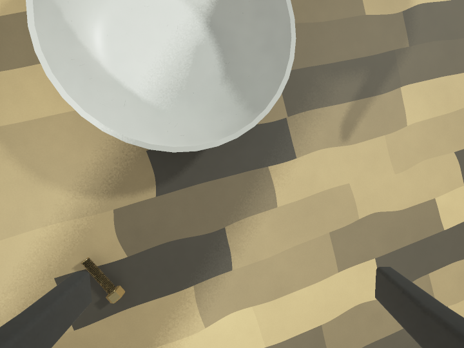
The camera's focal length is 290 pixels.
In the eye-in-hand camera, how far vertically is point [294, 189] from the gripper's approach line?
Up: 0.018 metres.

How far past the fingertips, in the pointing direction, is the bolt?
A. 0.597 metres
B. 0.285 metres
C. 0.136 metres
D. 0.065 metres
D.

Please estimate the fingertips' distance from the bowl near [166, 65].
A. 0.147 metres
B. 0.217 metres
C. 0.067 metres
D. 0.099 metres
A.

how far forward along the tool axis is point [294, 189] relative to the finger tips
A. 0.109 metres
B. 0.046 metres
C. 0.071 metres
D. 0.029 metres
A.

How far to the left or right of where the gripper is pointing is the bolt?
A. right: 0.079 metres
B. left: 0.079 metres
B.

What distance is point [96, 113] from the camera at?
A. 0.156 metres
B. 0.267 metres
A.

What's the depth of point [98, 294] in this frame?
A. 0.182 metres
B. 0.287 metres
A.

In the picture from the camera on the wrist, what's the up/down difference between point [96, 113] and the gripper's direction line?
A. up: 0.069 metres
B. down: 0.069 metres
A.

